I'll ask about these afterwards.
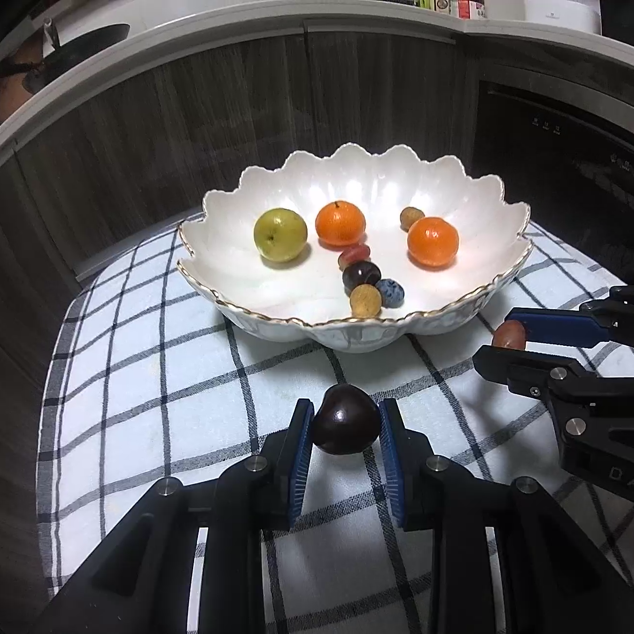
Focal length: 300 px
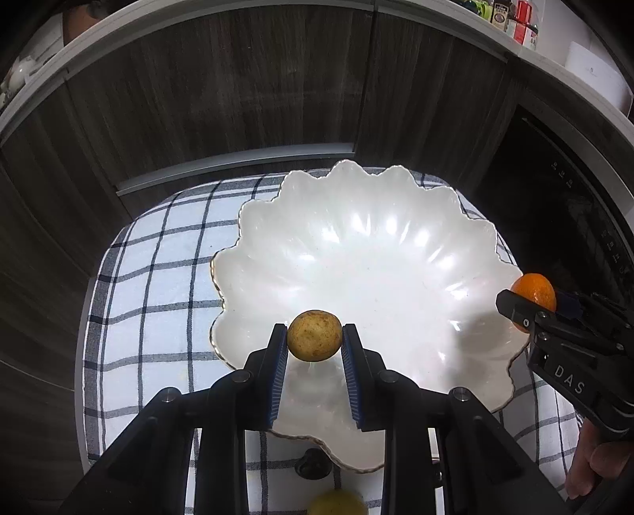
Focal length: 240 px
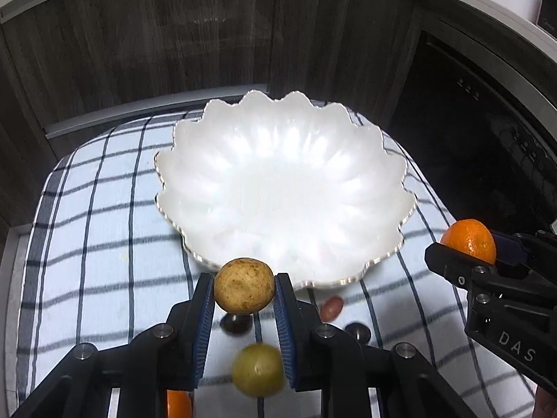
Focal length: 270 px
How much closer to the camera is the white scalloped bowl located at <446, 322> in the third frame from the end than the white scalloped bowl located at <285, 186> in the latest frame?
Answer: 179 mm.
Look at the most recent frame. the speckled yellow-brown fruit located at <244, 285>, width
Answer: 26 mm.
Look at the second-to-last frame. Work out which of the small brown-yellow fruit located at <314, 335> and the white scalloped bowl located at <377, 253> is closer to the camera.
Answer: The small brown-yellow fruit.
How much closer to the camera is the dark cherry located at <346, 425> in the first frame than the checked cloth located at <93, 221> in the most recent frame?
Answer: 192 mm.
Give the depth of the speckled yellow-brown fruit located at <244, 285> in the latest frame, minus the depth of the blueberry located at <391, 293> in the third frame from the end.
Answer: -102 mm.
